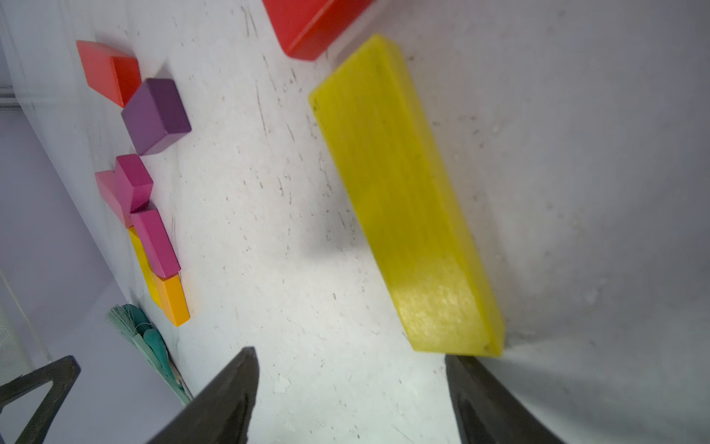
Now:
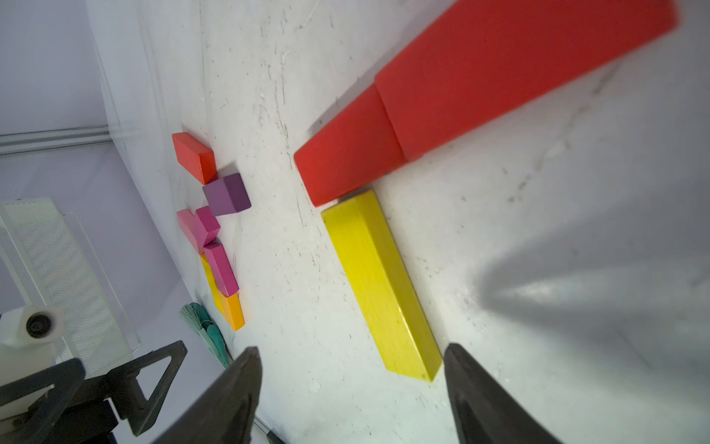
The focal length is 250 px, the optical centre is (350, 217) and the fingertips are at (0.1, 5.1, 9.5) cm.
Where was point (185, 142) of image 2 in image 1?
[95, 47]
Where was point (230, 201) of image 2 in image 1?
[157, 116]
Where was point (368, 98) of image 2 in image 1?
out of view
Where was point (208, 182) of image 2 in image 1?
[128, 100]
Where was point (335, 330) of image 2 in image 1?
[312, 293]
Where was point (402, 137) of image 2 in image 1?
out of view
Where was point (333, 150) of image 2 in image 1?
out of view
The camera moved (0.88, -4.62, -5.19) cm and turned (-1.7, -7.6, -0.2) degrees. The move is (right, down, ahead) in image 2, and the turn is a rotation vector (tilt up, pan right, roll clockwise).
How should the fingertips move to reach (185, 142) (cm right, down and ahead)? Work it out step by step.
Same point in image 1: (95, 47)
Lens distortion: small
With the camera's turn undone = (95, 47) rotated by (1.7, 7.6, 0.2) degrees = (151, 55)
Disparity in y = 55 - 142 = -87 px
Pixels from centre = 55 - 217 = -162 px
Depth = (focal length · move down - pixels from centre · move ahead) / disparity = (250 · (-4.62) - (-162) · (-5.19)) / (-87) = (-1155 - 840.78) / (-87) = -1995.78 / (-87) = 22.9 cm
Right of the camera ≈ -15.1 cm
Down from the camera ≈ -6.5 cm
Offset = (right, down, depth) - fingertips = (-15.1, -6.5, 22.9) - (0.1, 5.1, 9.5) = (-15.2, -11.6, 13.4) cm
Between the fingers? no
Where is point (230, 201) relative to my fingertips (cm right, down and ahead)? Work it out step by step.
Same point in image 1: (157, 116)
Lens distortion: small
With the camera's turn undone = (157, 116) rotated by (1.7, 7.6, 0.2) degrees = (204, 116)
Disparity in y = 116 - 201 = -85 px
Pixels from centre = 116 - 217 = -101 px
Depth = (focal length · move down - pixels from centre · move ahead) / disparity = (250 · (-4.62) - (-101) · (-5.19)) / (-85) = (-1155 - 524.19) / (-85) = -1679.19 / (-85) = 19.8 cm
Right of the camera = (x - centre x) · depth / focal length = (230 - 350) · 19.8 / 250 = -9.5 cm
Down from the camera = (y - centre y) · depth / focal length = (201 - 217) · 19.8 / 250 = -1.3 cm
Offset = (right, down, depth) - fingertips = (-9.5, -1.3, 19.8) - (0.1, 5.1, 9.5) = (-9.6, -6.4, 10.3) cm
Between the fingers? no
